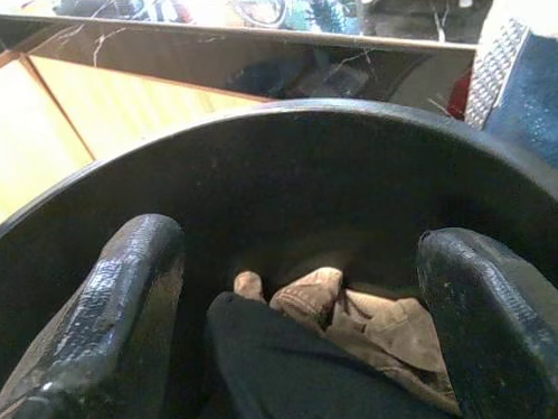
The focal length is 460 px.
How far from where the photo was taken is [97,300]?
0.214ft

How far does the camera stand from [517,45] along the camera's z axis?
29.1cm

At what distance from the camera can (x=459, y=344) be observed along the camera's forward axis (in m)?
0.09

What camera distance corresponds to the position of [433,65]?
16.10 inches

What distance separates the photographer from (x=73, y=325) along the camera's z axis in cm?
6.1

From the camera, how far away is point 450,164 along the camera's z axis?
7.60 inches

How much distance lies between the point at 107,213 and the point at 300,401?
0.15m

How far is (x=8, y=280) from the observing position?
0.24 m

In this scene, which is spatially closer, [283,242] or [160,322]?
[160,322]

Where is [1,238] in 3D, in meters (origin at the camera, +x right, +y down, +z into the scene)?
(-0.148, 0.015, 0.233)

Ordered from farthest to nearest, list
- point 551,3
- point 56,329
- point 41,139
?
point 41,139, point 551,3, point 56,329

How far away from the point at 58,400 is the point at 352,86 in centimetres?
46.5

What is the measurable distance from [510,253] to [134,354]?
0.07 m

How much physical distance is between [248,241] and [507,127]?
19.7cm

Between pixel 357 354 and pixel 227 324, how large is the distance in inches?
3.25

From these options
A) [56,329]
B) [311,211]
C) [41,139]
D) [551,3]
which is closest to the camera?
[56,329]

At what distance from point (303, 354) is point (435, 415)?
0.242 feet

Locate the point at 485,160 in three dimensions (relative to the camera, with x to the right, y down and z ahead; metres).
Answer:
(0.079, -0.019, 0.174)

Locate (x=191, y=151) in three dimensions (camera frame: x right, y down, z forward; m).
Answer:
(-0.051, -0.033, 0.257)

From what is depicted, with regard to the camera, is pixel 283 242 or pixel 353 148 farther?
pixel 283 242

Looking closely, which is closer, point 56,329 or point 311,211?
point 56,329

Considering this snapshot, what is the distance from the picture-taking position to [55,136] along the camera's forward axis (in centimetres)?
126.5

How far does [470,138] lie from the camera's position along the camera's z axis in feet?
0.59
